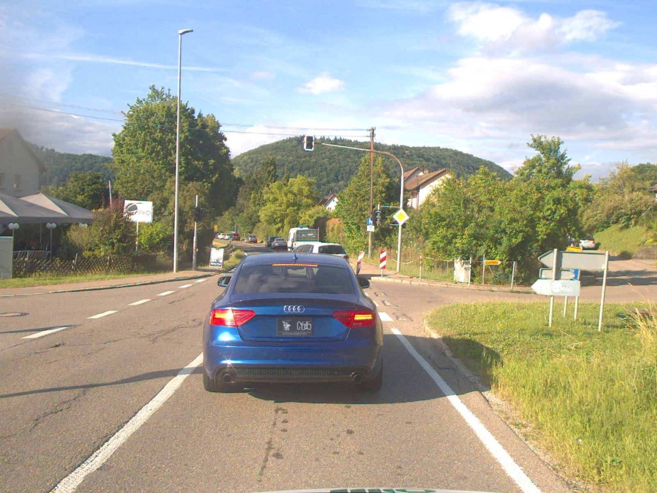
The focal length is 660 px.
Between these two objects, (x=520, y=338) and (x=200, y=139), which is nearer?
(x=520, y=338)

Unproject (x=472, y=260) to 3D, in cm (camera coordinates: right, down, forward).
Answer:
(589, 55, 2694)

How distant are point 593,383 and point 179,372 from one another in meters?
4.54

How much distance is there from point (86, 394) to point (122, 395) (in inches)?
14.3

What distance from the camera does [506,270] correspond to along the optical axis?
28.9 m

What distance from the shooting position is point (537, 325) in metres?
12.2

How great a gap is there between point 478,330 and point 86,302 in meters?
11.4

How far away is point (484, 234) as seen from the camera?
2890 cm

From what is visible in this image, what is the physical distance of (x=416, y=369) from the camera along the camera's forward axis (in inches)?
320

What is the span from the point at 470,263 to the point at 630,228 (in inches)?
1799

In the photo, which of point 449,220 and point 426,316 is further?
point 449,220

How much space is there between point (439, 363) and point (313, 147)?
2460 cm

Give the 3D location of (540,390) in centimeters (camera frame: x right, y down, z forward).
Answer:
(208, 134, 644)

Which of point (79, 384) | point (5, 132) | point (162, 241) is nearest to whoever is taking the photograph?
point (79, 384)

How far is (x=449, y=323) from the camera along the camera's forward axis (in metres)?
11.7

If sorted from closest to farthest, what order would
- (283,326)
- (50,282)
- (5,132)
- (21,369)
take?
(283,326) < (21,369) < (50,282) < (5,132)

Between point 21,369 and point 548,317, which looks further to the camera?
point 548,317

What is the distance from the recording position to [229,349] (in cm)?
599

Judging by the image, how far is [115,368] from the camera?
8141 millimetres

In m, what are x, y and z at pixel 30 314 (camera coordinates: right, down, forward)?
(-6.71, 1.46, 15.16)

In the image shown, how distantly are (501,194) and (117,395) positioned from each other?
25.9 meters

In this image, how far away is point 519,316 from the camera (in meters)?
13.8

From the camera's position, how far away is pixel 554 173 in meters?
30.2
